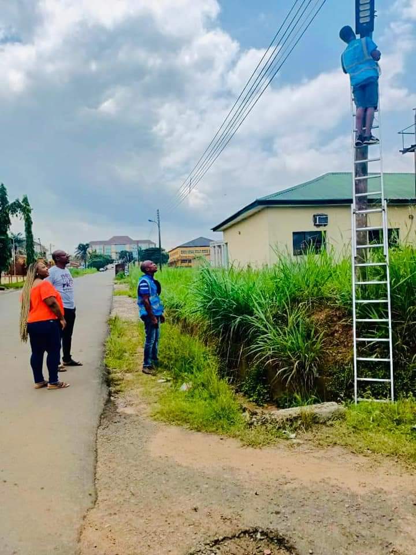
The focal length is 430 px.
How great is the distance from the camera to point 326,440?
3.78m

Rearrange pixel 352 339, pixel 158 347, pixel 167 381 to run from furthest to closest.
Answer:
pixel 158 347, pixel 167 381, pixel 352 339

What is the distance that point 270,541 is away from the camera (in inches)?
97.3

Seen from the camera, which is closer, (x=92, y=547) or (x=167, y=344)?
(x=92, y=547)

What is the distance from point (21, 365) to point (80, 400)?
2.38m

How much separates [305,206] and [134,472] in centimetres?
1505

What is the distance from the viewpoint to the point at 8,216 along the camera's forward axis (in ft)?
100

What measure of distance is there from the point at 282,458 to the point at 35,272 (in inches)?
148

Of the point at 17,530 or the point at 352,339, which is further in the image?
the point at 352,339

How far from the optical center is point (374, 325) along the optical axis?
4.75 metres

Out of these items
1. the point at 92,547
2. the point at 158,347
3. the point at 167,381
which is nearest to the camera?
the point at 92,547

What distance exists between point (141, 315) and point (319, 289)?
243cm

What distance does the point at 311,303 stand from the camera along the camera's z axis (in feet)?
17.5

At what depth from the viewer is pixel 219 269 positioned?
7.42 m

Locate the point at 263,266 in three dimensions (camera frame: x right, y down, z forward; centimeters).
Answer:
(87, -18, 679)

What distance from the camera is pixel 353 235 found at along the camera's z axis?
16.5 feet

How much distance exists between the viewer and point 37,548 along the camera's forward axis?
2.45 m

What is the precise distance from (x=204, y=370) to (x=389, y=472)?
2834mm

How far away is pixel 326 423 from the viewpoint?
13.4 ft

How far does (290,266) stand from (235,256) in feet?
53.9

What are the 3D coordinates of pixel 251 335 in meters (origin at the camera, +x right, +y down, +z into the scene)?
(0.57, 0.76, 5.61)

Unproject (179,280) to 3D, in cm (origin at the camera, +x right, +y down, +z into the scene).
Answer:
(-81, 7, 1221)

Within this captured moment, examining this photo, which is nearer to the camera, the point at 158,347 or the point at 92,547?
the point at 92,547
